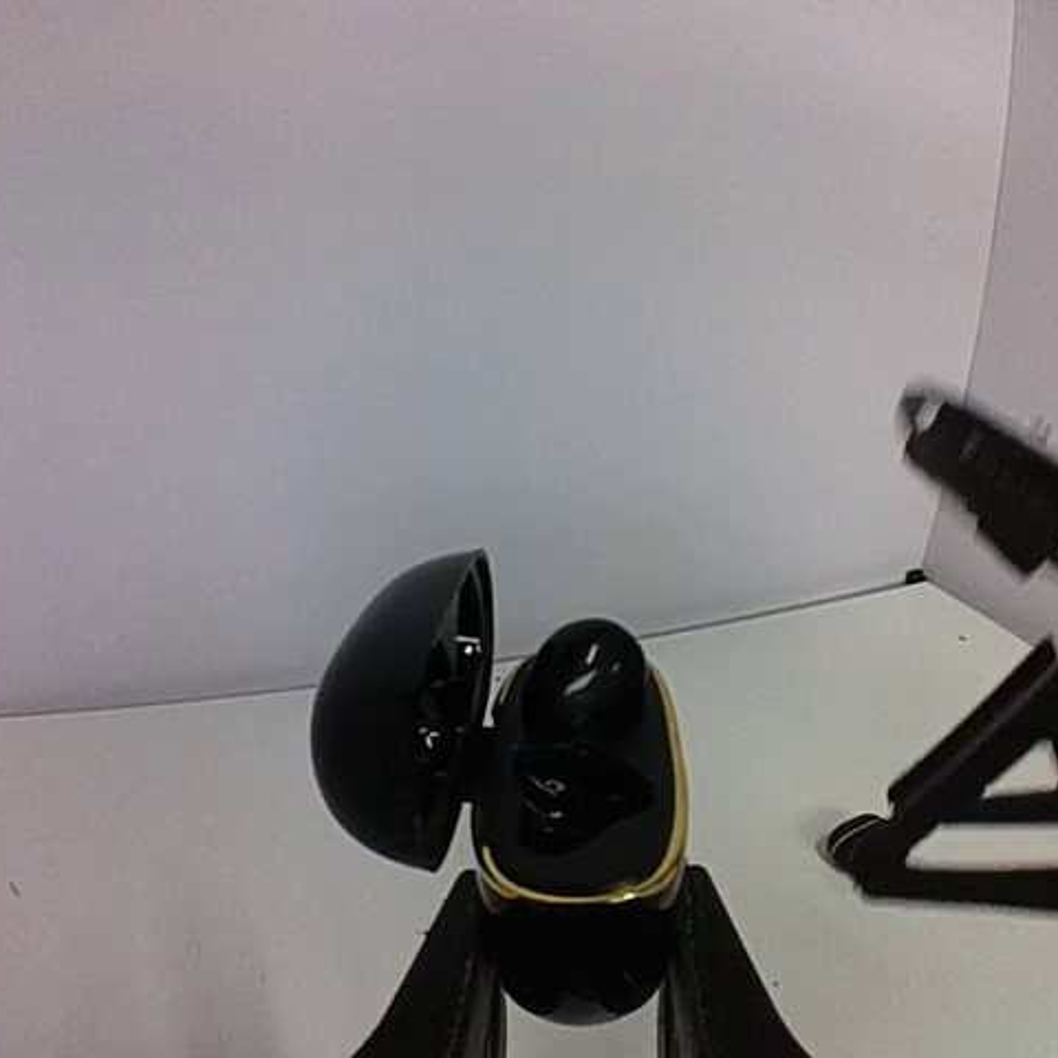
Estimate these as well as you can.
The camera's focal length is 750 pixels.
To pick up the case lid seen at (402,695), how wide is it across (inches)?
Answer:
~0.8 in
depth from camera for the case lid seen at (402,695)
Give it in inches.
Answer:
~3.3 in
